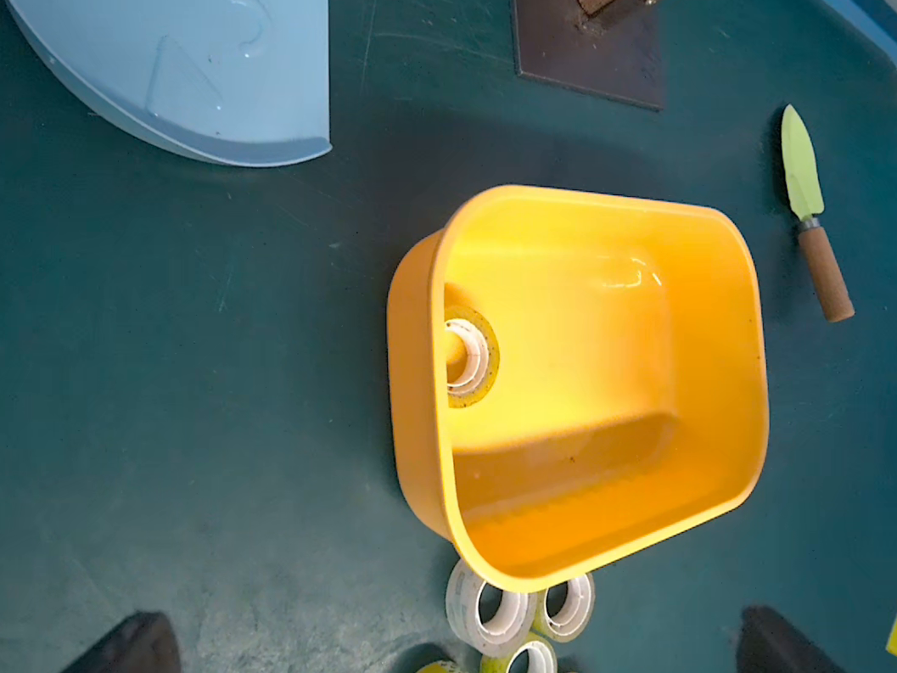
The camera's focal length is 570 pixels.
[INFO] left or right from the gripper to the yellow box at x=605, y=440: right
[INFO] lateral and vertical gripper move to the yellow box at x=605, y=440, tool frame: right: 0.092 metres, down: 0.152 metres
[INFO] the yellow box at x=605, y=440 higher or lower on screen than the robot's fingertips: higher
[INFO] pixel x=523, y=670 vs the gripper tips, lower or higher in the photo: lower
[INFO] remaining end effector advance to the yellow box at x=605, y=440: 0.213 metres
